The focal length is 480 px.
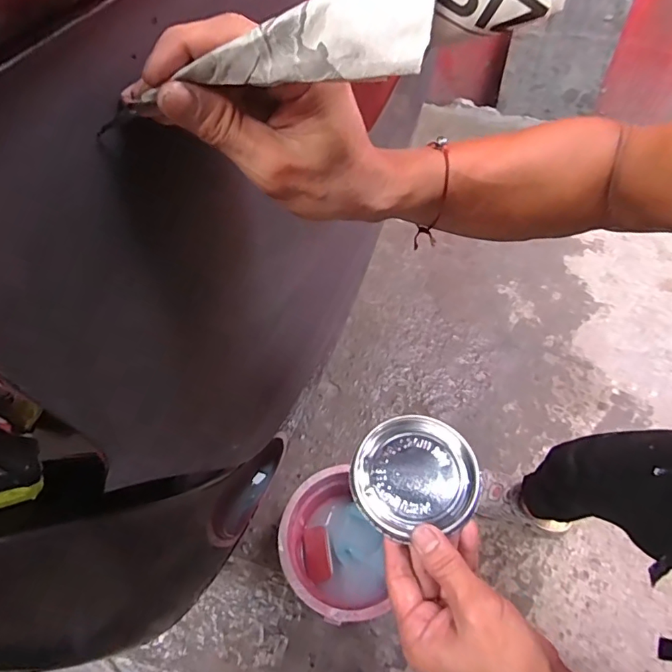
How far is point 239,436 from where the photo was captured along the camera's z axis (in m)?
0.46

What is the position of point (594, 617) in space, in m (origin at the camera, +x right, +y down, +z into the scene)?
(0.582, 0.633, 1.075)

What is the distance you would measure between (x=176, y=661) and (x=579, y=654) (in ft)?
2.86

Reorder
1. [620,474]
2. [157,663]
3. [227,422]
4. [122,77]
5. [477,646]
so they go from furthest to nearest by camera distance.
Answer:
[157,663]
[620,474]
[227,422]
[477,646]
[122,77]

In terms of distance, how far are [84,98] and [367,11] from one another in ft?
0.45

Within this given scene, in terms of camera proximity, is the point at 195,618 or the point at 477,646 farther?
the point at 195,618

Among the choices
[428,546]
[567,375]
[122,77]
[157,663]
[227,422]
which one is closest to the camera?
[122,77]

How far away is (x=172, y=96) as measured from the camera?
204mm

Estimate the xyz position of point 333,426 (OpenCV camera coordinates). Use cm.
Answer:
(-0.6, 24.8, 131.3)

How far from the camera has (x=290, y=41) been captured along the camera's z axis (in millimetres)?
184

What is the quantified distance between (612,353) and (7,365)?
5.120 feet

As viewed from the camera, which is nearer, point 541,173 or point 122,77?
point 122,77

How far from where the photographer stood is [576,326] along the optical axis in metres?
1.52

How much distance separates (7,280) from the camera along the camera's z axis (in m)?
0.21

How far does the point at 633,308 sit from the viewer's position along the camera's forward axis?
5.044 feet

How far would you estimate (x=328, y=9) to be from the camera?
0.17 meters

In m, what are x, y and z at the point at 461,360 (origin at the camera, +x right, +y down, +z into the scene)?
(0.370, 0.073, 1.415)

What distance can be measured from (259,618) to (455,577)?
948mm

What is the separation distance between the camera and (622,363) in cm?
141.3

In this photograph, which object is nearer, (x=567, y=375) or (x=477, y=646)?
(x=477, y=646)

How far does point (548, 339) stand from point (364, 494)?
50.57 inches

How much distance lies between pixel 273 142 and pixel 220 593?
1137 millimetres

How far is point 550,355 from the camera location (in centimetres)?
143.0
